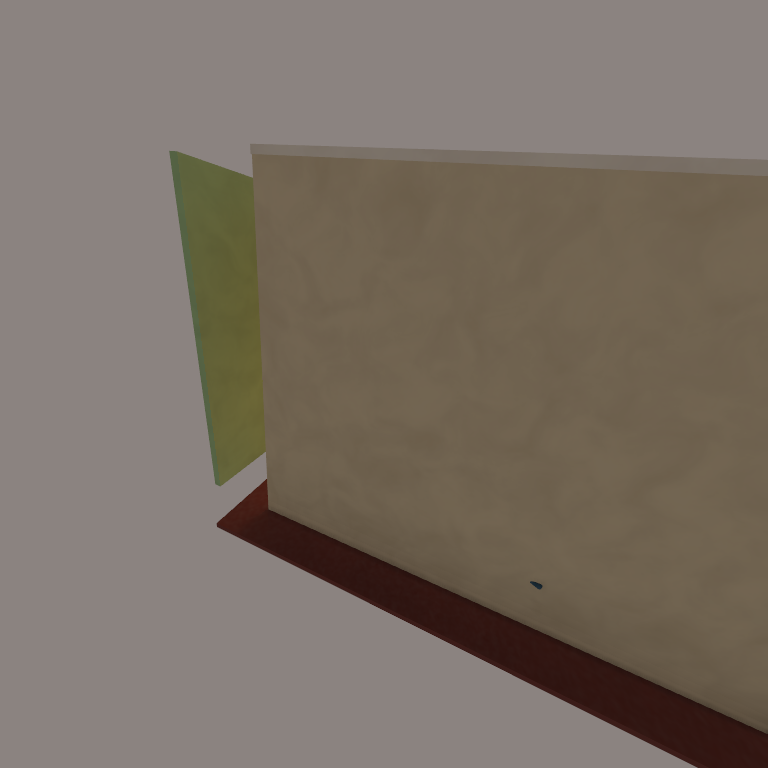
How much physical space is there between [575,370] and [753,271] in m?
0.724

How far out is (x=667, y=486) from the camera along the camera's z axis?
1608mm

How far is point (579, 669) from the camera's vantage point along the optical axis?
2.080 meters

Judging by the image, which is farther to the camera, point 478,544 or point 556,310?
point 478,544

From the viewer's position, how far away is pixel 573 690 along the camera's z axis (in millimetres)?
1970

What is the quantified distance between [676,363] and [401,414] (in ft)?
4.739

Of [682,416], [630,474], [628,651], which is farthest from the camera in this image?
[628,651]

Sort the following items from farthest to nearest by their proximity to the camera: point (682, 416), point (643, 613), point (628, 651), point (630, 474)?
point (628, 651)
point (643, 613)
point (630, 474)
point (682, 416)

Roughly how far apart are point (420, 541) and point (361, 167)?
2.577m

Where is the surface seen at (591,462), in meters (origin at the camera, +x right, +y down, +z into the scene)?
(1.183, 0.447, 1.707)

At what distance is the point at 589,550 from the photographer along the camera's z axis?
1.896m

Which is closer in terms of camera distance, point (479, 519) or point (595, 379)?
point (595, 379)

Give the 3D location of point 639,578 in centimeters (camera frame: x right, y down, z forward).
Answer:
(157.1, 119.6, 184.1)

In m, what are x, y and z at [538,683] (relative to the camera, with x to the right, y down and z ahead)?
(1.024, 1.985, 1.985)

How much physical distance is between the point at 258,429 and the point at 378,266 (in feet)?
8.458

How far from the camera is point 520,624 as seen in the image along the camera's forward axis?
2296 millimetres

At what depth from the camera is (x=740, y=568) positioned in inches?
63.68

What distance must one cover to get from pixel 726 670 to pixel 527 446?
186.2 centimetres

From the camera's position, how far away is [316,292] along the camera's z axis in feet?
6.438

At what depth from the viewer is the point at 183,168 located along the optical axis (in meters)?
2.050

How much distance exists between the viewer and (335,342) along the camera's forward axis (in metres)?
2.041

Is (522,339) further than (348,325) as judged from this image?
No

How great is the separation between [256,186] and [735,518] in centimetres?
325.2
